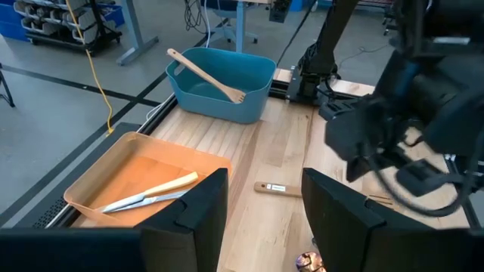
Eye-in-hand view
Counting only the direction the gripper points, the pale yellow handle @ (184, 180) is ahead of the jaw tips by 35.1 centimetres.
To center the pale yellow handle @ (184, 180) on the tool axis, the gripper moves 13.6 centimetres left and 20.2 centimetres down.
